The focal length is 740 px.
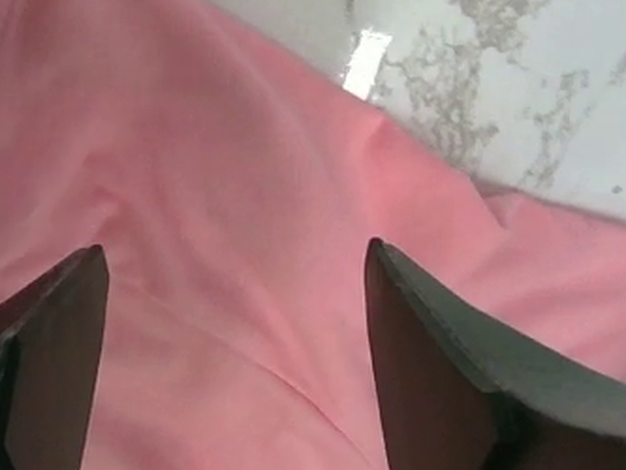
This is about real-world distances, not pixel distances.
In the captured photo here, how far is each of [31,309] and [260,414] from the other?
0.418 feet

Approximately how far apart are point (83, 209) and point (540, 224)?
0.162m

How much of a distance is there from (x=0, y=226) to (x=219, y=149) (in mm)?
52

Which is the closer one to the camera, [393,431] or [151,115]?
[393,431]

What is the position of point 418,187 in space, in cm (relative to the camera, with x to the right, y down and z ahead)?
(3.0, -1.4, 22.0)

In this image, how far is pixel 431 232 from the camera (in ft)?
0.735

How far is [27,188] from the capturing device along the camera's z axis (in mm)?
145

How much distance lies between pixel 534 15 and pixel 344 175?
3.18 inches

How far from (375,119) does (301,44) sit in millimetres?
31

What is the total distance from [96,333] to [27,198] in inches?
1.29

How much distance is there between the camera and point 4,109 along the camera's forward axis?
13.5 cm

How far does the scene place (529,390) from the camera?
0.082 meters

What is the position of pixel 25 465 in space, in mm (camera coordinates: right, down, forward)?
(-37, 29, 93)

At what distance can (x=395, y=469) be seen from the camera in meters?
0.125

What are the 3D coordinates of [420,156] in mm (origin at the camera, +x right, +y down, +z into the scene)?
(31, -23, 219)

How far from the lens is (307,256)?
0.199 metres

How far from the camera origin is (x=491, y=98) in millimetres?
231

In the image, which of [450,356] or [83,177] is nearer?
[450,356]

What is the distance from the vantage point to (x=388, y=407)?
12.9cm

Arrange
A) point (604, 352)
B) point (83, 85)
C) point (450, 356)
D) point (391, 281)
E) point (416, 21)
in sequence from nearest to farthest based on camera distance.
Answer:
point (450, 356)
point (391, 281)
point (83, 85)
point (416, 21)
point (604, 352)

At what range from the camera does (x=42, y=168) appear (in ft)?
0.481

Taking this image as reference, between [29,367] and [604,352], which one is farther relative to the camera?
[604,352]

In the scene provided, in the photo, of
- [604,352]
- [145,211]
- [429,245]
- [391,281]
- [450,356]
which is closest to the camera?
[450,356]
